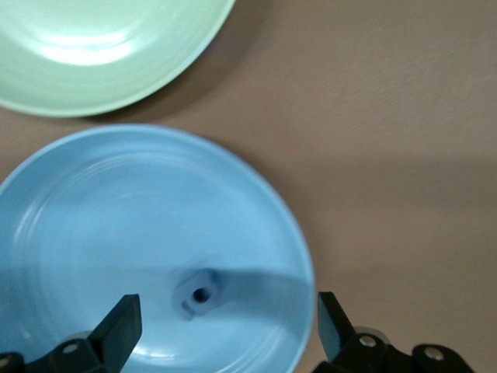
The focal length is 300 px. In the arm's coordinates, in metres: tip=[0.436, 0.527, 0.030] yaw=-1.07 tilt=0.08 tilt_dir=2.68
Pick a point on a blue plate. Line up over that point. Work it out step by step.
Blue plate: at (94, 210)
Where the gripper would land: (234, 278)
Gap right in the picture: about -0.087 m
Gap up in the picture: about 0.042 m
Picture right, in the arm's axes = (cos(yaw), sin(yaw)) = (cos(-1.07), sin(-1.07)) = (0.480, -0.877)
Picture up, in the arm's axes = (-sin(yaw), cos(yaw)) = (0.877, 0.480)
Move = gap right * picture right + gap up * picture up = -0.087 * (0.480, -0.877) + 0.042 * (0.877, 0.480) = (-0.005, 0.096) m
Target = tip + move = (0.436, 0.527) + (-0.005, 0.096) = (0.431, 0.623) m
Length of the move = sqrt((-0.005)^2 + 0.096^2) = 0.096 m
Lined up before the move (within 0.02 m)? 0.096 >= 0.02, so no
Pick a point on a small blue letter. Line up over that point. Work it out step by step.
Small blue letter: at (196, 292)
Where the gripper would land: (234, 278)
Gap right in the picture: about -0.024 m
Gap up in the picture: about -0.009 m
Picture right, in the arm's axes = (cos(yaw), sin(yaw)) = (cos(-1.07), sin(-1.07)) = (0.480, -0.877)
Picture up, in the arm's axes = (-sin(yaw), cos(yaw)) = (0.877, 0.480)
Move = gap right * picture right + gap up * picture up = -0.024 * (0.480, -0.877) + (-0.009) * (0.877, 0.480) = (-0.019, 0.017) m
Target = tip + move = (0.436, 0.527) + (-0.019, 0.017) = (0.417, 0.544) m
Length of the move = sqrt((-0.019)^2 + 0.017^2) = 0.025 m
Lined up before the move (within 0.02 m)? 0.025 >= 0.02, so no
